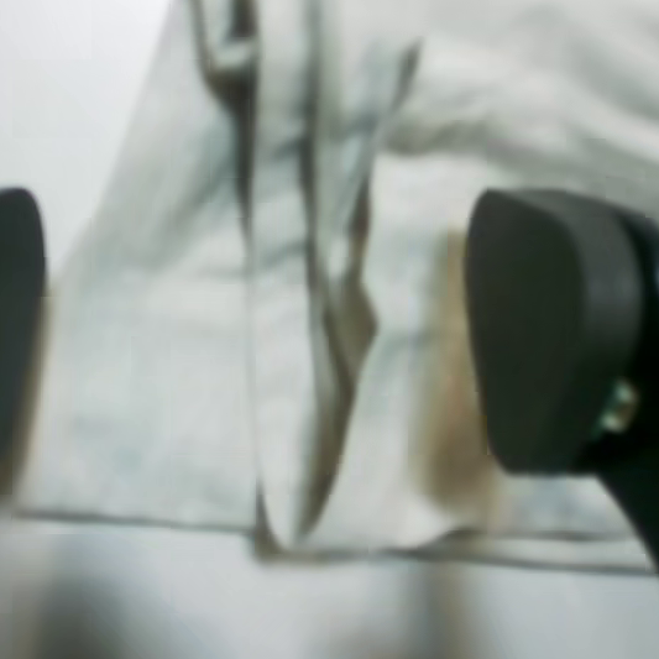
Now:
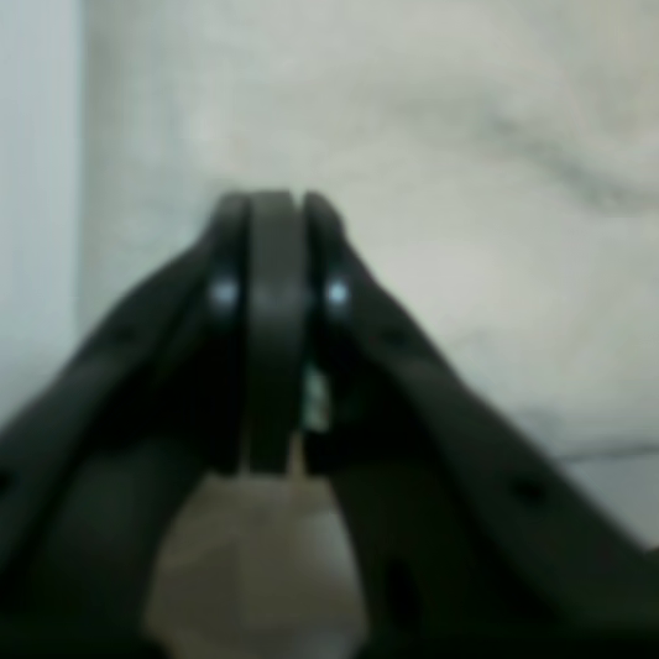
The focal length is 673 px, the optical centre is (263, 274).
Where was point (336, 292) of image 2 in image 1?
on the gripper
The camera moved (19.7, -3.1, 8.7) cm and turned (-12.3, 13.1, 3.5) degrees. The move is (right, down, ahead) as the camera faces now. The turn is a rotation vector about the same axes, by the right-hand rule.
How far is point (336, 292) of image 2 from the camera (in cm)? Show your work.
Same point in image 1: it moves with the camera, so can't triangulate
Depth by eye: about 9.6 cm
